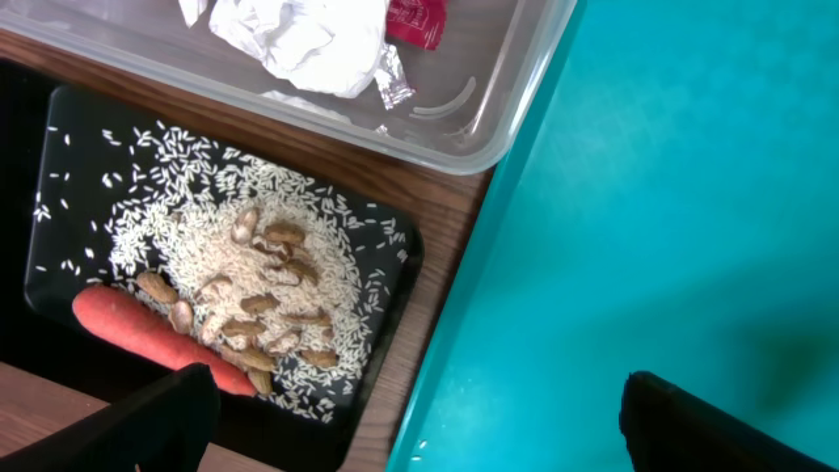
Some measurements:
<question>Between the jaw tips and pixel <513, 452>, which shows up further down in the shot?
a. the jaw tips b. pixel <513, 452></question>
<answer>b</answer>
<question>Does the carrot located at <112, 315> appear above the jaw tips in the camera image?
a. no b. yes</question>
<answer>b</answer>
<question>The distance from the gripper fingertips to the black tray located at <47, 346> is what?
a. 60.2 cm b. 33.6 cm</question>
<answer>b</answer>
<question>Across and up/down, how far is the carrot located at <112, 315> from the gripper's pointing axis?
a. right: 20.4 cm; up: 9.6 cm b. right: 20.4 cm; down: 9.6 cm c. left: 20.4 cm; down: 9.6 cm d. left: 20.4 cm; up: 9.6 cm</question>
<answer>c</answer>
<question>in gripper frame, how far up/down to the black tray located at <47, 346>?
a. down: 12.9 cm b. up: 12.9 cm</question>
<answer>a</answer>
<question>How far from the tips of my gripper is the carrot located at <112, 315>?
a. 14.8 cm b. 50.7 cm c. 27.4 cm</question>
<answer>c</answer>
